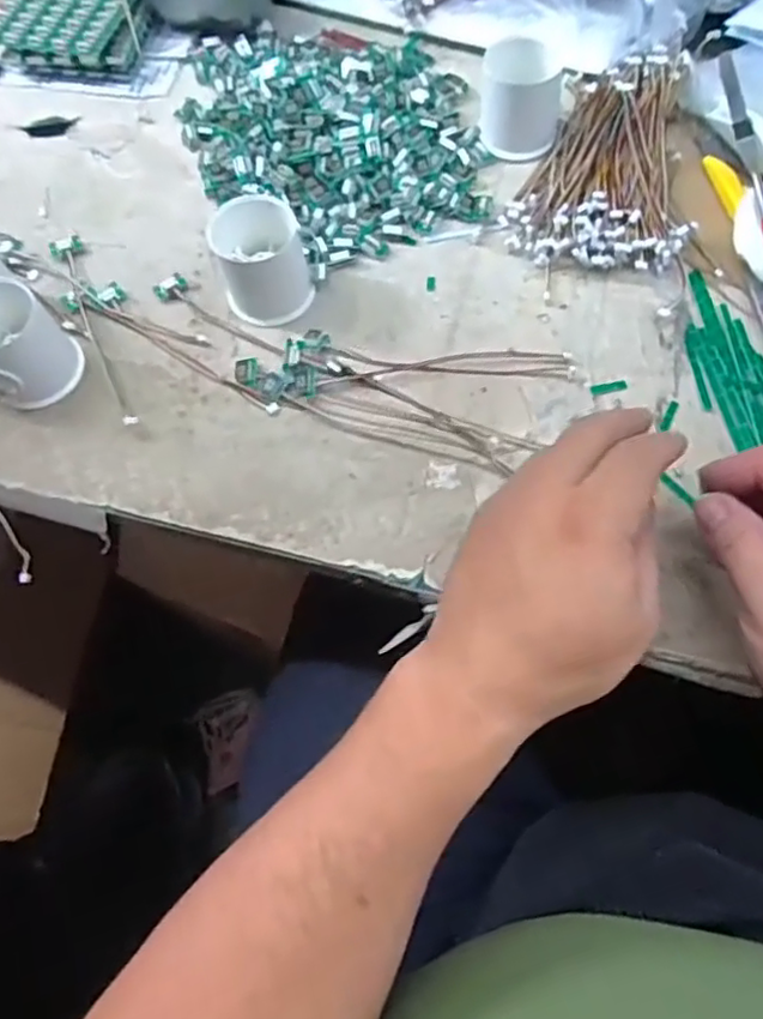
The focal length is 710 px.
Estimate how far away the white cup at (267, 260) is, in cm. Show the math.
Opposite edges: (239, 196), (285, 324)
Actual size: about 8.1 cm
Apparent size = sqrt((285 - 239)^2 + (324 - 196)^2) = 136 px
Depth = focal length * actual size / apparent size = 710 * 8.1 / 136 = 42.3 cm
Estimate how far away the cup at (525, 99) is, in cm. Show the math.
Opposite edges: (523, 36), (517, 162)
Actual size: about 8.3 cm
Apparent size = sqrt((523 - 517)^2 + (162 - 36)^2) = 126 px
Depth = focal length * actual size / apparent size = 710 * 8.3 / 126 = 46.8 cm
